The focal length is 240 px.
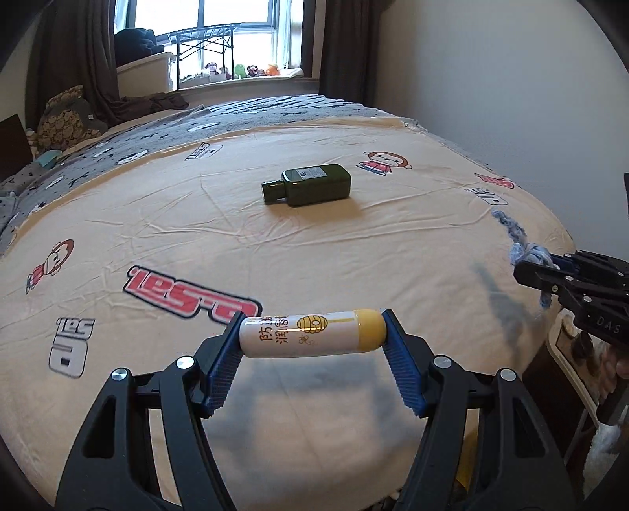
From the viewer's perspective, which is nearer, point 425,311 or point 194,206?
point 425,311

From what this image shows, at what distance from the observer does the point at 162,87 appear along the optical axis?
3.486ft

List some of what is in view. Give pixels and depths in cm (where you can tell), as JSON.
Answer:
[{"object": "cream cartoon-print sheet", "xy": [354, 244], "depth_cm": 22.9}, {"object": "grey blanket", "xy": [165, 133], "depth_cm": 57.1}, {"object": "dark green flat bottle", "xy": [308, 183], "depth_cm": 26.7}, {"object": "yellow cap", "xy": [372, 330], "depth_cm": 9.8}, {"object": "rope scrap", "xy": [524, 251]}]

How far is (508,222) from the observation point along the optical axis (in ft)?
0.49

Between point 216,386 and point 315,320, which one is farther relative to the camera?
point 315,320

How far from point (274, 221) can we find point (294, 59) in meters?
1.86

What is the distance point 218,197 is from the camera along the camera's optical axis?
0.29m

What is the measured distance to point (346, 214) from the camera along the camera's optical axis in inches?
10.50

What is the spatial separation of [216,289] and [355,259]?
12.2 cm

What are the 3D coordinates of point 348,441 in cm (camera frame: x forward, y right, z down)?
(10.7, 1.9, 10.7)

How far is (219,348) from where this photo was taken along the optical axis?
7.9 cm

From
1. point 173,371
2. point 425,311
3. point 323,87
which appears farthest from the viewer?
point 323,87

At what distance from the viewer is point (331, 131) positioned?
1.739 feet

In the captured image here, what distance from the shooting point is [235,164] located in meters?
0.37

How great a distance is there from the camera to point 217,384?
0.221 ft

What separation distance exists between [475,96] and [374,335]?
1.50 meters

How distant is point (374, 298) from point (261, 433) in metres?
0.13

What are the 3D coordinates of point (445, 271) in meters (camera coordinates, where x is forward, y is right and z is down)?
(0.204, 0.122, 0.017)
